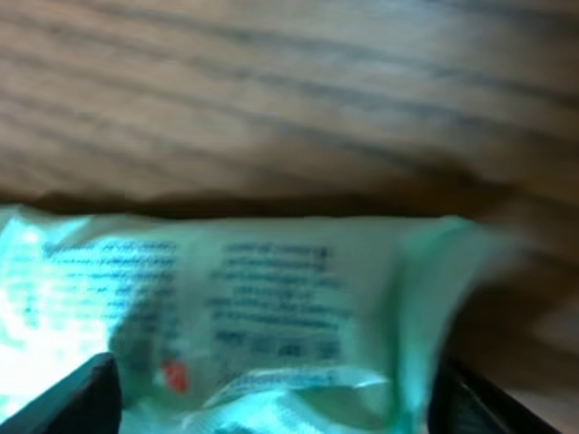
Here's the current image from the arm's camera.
Input: I want to touch the teal packet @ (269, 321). How should I move, in my own frame? Use metres. Use signs: + is right and up and forward.
Output: (0.000, 0.015, -0.001)
